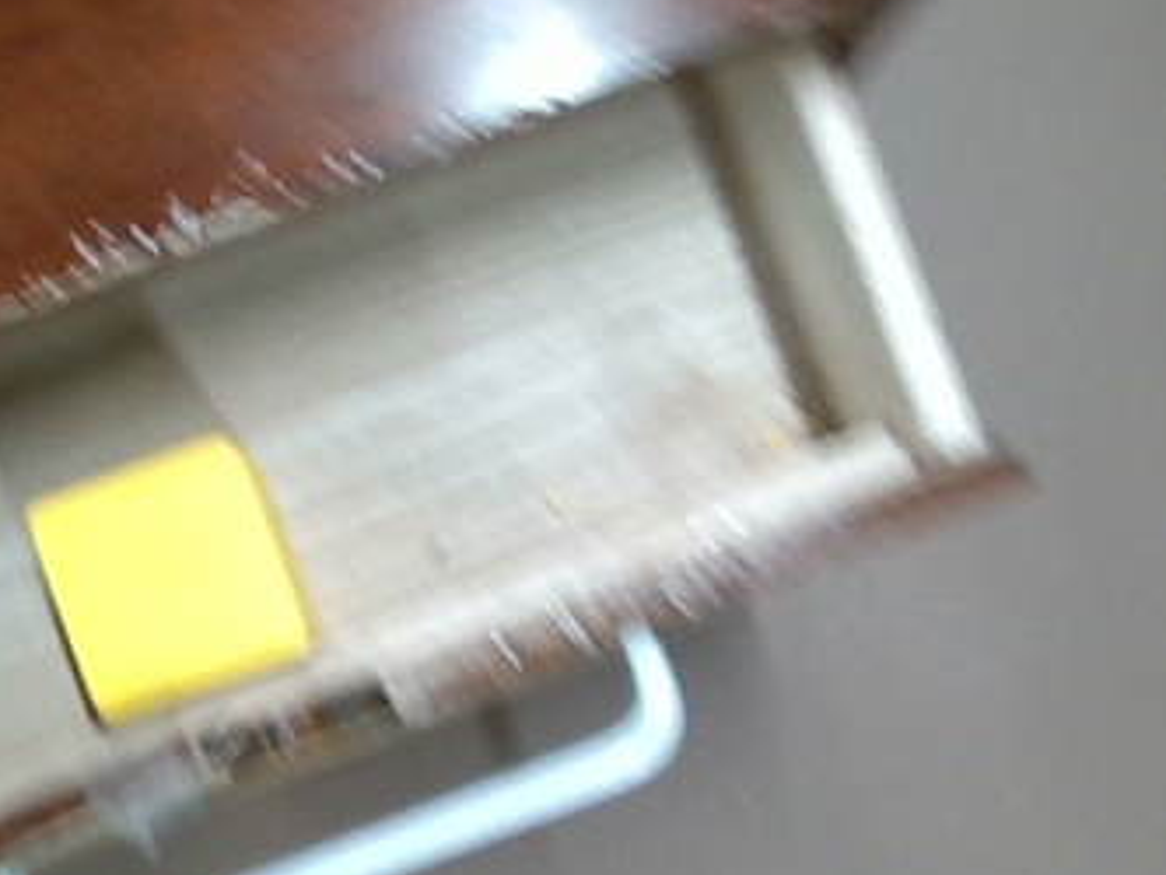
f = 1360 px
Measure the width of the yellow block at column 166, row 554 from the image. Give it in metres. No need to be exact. 0.05 m.
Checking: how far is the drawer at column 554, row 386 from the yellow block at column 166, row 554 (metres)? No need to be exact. 0.11 m.
